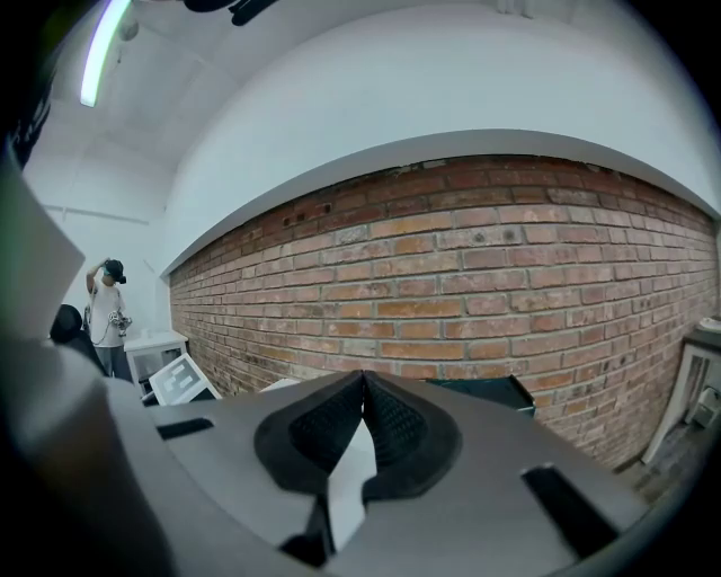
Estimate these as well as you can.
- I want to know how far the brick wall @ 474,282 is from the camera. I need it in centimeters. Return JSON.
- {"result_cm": 39.5}
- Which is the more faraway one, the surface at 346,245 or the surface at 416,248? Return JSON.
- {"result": "surface at 346,245"}
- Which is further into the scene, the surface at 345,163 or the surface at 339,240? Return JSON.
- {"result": "surface at 339,240"}
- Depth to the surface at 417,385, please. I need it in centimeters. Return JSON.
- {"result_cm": 8.7}
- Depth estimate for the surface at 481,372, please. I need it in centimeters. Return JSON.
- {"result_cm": 37.8}
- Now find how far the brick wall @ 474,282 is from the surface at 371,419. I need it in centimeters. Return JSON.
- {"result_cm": 42.7}
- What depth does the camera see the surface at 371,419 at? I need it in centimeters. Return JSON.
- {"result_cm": 9.3}
